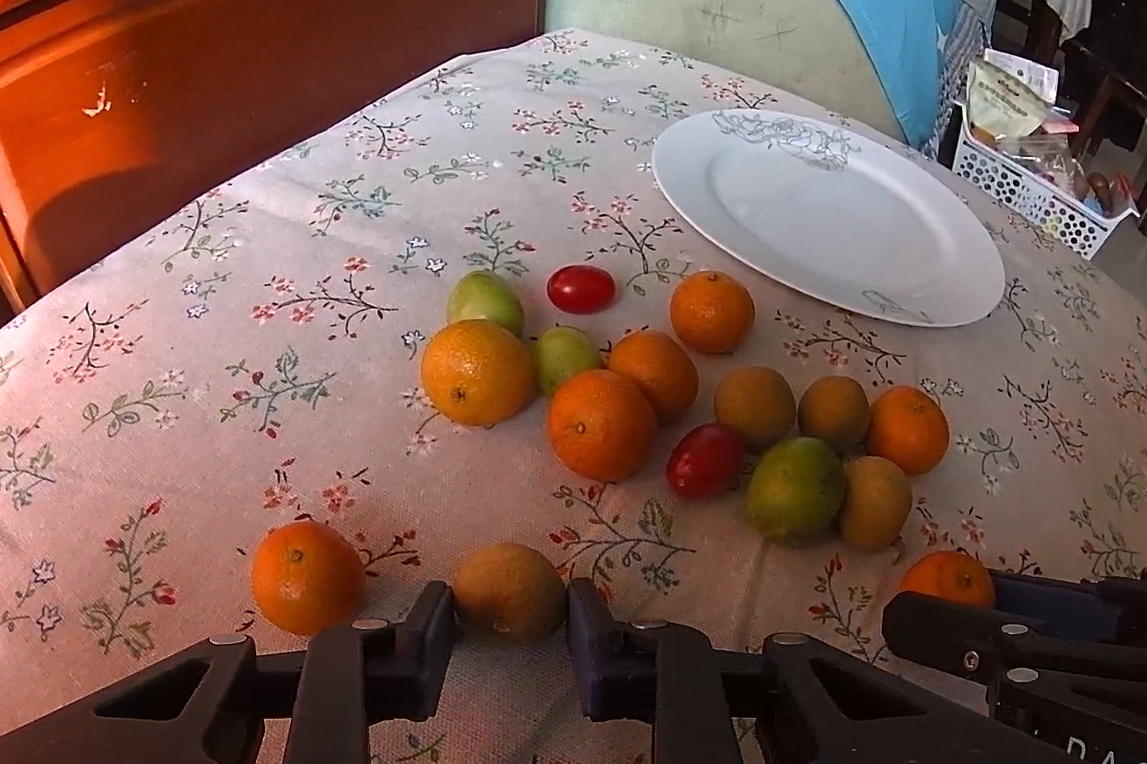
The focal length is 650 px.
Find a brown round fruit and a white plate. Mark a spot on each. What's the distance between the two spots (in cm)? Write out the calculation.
Brown round fruit: pixel (508, 588), depth ≈ 14.6 cm
White plate: pixel (820, 222), depth ≈ 29.9 cm
Gap in the image plane ≈ 21.7 cm
Depth gap = 29.9 − 14.6 = 15.3 cm
Straight-line distance = √(gap in the image plane² + depth gap²) = √(21.7² + 15.3²) = 26.6 cm
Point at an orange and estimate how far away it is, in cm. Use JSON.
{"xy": [306, 575], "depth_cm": 15.0}
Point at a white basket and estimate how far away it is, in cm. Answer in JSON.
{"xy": [1038, 187], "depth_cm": 87.3}
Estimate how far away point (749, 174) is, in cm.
32.4
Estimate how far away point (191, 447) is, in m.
0.203
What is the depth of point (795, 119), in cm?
35.7
